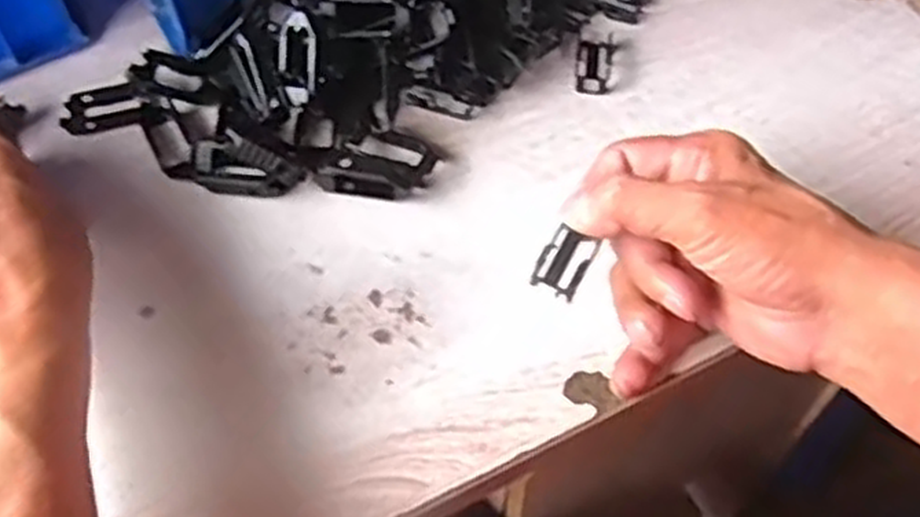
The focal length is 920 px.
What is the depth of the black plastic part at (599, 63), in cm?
51.4
